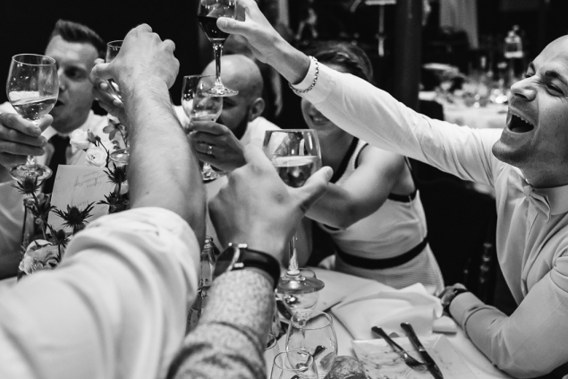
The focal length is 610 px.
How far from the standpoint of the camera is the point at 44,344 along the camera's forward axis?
2.00ft

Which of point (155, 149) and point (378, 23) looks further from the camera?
point (378, 23)

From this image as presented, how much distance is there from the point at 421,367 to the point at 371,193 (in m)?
0.80

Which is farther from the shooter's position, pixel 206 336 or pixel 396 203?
pixel 396 203

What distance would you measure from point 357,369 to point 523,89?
947 millimetres

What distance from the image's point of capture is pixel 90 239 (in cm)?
72

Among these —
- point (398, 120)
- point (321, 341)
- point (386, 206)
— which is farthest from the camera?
point (386, 206)

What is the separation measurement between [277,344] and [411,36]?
421 cm

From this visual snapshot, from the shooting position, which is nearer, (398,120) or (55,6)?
(398,120)

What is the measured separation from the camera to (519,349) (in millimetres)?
1447

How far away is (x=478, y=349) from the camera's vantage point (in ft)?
5.28

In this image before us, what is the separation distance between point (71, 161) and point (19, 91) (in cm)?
82

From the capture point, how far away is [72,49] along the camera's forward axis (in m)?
2.84

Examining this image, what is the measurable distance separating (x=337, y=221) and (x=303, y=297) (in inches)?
14.8

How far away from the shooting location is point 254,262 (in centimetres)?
81

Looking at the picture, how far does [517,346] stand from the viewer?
145 centimetres

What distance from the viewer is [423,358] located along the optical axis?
149cm

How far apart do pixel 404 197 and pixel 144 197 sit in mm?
1704

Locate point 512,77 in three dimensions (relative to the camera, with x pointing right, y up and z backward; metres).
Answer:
(2.57, 1.26, -6.68)

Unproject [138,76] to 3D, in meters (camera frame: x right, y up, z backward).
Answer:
(-0.26, 0.20, -1.11)

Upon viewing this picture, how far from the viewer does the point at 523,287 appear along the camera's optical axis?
72.2 inches

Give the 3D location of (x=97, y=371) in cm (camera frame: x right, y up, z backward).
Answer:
(-19, -19, -63)

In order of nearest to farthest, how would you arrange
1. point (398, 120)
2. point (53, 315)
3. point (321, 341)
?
point (53, 315), point (321, 341), point (398, 120)
